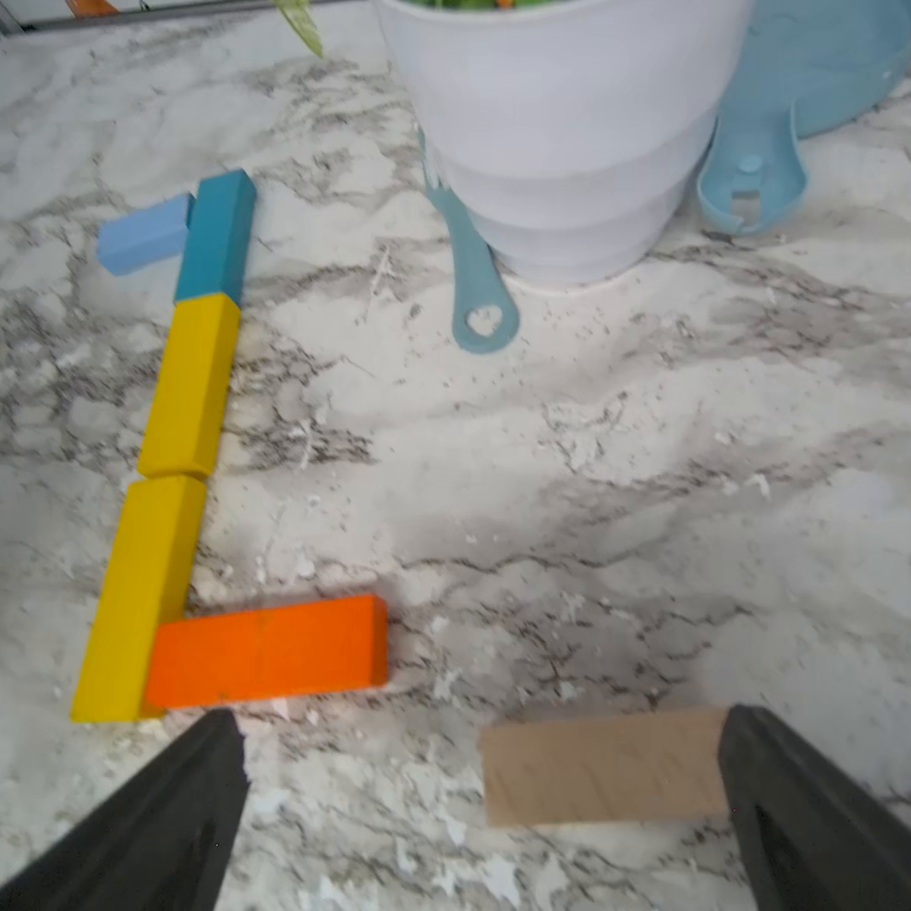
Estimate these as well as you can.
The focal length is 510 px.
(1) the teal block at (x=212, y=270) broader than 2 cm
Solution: Yes.
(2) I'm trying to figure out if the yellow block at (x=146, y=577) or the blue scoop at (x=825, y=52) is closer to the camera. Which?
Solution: The yellow block.
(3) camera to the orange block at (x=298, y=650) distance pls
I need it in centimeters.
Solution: Approximately 18.0 cm.
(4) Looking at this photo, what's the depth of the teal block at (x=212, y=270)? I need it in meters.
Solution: Approximately 0.271 m.
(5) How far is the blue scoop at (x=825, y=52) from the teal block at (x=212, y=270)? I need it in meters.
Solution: Approximately 0.327 m.
